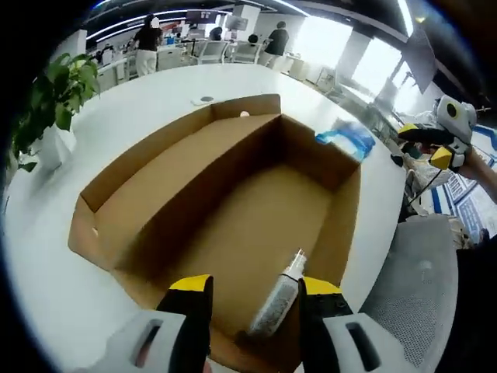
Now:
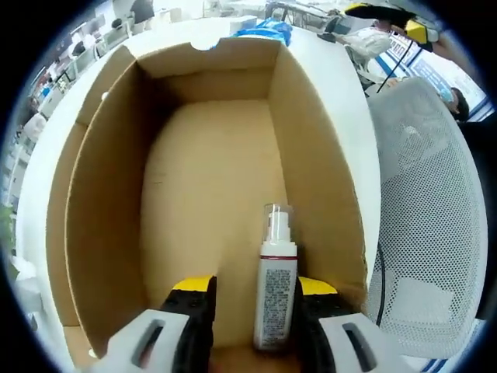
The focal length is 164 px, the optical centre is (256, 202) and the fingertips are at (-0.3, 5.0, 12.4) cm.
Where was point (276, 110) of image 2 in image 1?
[334, 206]
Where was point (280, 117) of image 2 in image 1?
[333, 212]
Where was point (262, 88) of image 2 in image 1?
[333, 186]
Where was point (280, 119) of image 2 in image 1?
[332, 213]
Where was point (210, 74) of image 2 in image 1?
[312, 158]
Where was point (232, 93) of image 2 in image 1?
[315, 177]
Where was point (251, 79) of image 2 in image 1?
[331, 176]
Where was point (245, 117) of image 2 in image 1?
[314, 198]
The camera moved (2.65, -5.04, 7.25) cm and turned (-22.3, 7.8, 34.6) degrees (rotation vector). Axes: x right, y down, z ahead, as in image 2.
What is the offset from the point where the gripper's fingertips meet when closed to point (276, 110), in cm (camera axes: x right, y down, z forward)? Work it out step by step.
Match in image 1: (334, 206)
Lens distortion: too large to triangulate
Estimated depth ≈ 15.5 cm
Right of the camera ≈ 2.2 cm
Down from the camera ≈ -9.8 cm
Offset = (right, down, depth) - fingertips = (2.2, -9.8, 15.5) - (-0.3, 5.0, 12.4) = (2.5, -14.8, 3.1) cm
Between the fingers? no
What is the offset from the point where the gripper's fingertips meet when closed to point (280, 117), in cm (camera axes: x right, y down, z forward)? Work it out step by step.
Match in image 1: (333, 212)
Lens distortion: too large to triangulate
Estimated depth ≈ 14.6 cm
Right of the camera ≈ 2.4 cm
Down from the camera ≈ -8.4 cm
Offset = (right, down, depth) - fingertips = (2.4, -8.4, 14.6) - (-0.3, 5.0, 12.4) = (2.7, -13.4, 2.2) cm
Between the fingers? no
